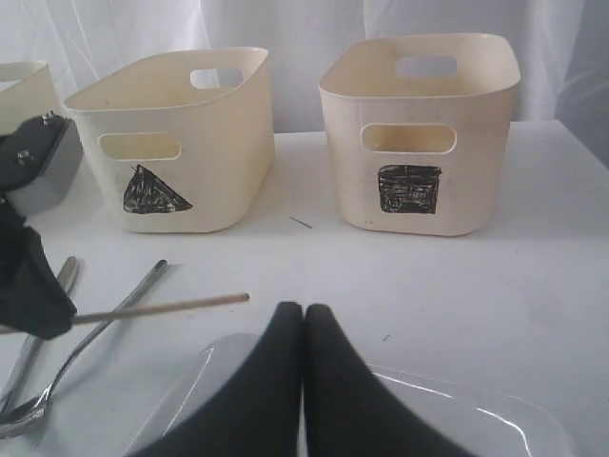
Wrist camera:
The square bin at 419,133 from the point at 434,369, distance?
341 millimetres.
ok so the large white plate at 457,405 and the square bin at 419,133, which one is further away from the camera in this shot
The square bin.
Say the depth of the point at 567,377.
292 millimetres.
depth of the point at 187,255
448 millimetres.
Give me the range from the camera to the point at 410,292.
372 millimetres.
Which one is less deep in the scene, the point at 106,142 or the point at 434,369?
The point at 434,369.
